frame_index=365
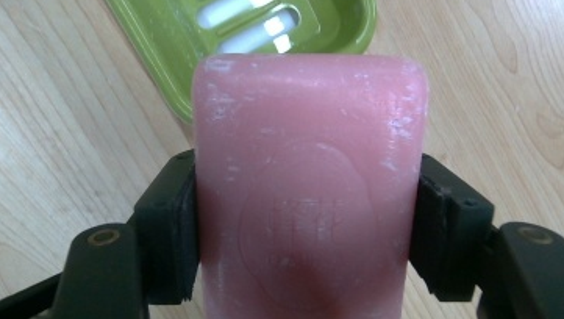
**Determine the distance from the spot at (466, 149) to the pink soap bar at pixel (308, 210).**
5.7 in.

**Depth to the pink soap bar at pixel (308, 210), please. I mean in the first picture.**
2.9 in.

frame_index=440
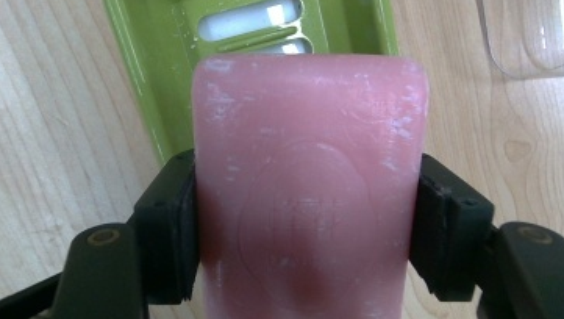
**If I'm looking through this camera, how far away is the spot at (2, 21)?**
5.2 in.

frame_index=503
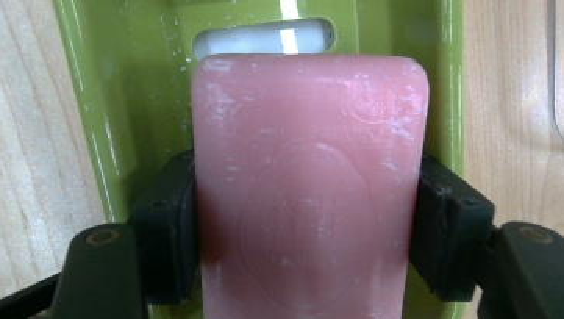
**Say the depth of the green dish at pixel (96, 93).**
2.9 in.

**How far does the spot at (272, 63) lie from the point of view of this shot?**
2.5 in.

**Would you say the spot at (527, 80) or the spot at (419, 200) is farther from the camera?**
The spot at (527, 80).

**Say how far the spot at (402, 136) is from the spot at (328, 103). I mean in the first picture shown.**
0.7 in.

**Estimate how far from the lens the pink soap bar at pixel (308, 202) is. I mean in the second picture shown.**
2.8 in.

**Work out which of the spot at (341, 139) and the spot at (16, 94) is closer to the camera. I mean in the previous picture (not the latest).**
The spot at (341, 139).

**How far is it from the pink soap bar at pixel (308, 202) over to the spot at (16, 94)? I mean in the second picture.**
5.4 in.

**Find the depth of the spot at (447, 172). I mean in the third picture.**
3.1 in.

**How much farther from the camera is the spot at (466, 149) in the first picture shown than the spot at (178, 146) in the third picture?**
3.2 in.

